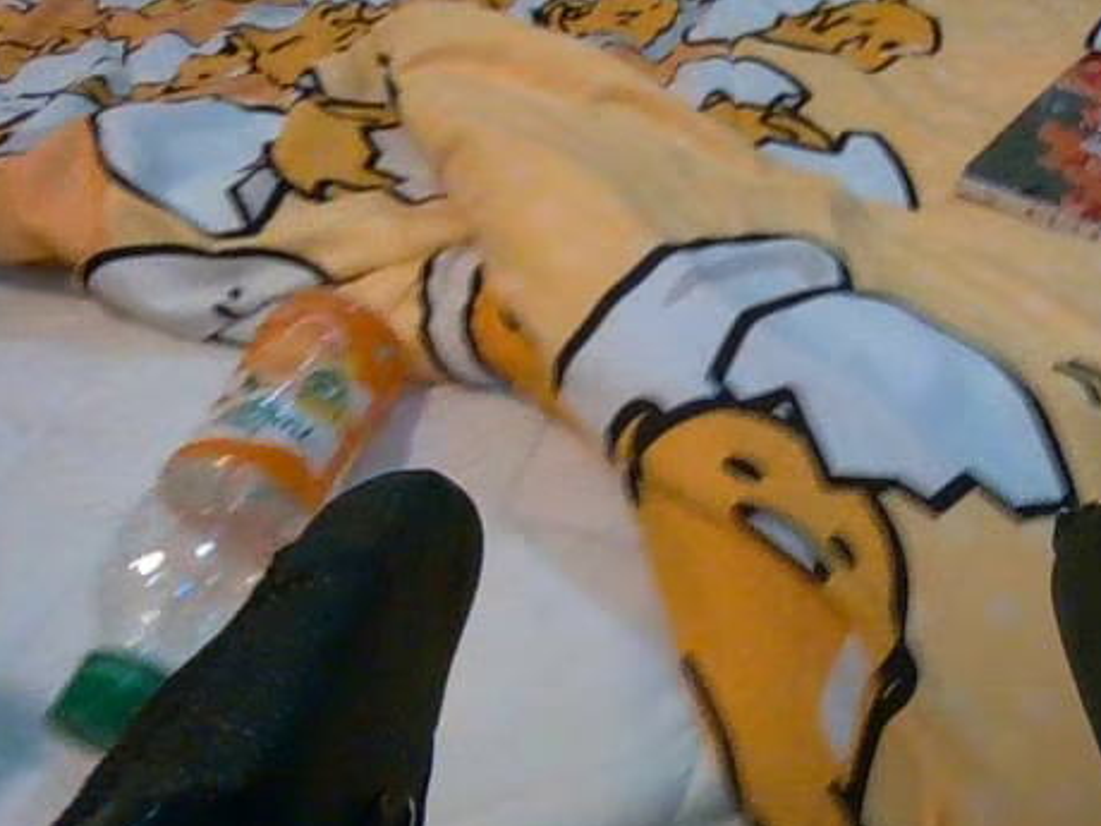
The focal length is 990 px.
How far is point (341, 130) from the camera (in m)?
0.518
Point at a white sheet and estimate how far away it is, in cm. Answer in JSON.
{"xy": [56, 460], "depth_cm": 41.3}
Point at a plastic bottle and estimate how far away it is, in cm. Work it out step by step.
Location: (235, 494)
Opposite edges: (57, 728), (370, 313)
Apparent size = √((370 - 57)² + (728 - 313)²) = 520 px
Real size ≈ 17.4 cm
Distance from the camera = focal length × real size / apparent size = 990 × 17.4 / 520 = 33.1 cm
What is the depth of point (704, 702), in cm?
30.1
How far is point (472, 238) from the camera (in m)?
0.390
